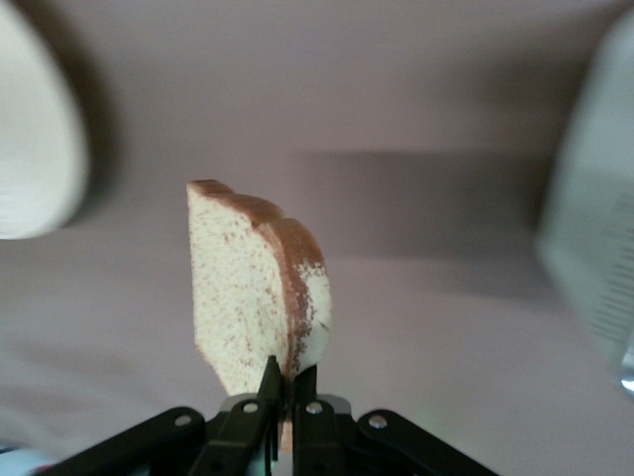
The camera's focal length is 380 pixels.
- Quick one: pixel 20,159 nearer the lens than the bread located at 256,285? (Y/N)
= N
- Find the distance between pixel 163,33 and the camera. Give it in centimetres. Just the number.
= 34.1
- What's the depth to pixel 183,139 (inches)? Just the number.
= 15.5
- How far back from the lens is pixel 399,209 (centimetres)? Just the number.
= 40.6
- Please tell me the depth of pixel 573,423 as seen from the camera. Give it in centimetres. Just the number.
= 55.7
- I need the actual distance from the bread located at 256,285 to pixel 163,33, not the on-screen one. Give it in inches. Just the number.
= 11.9
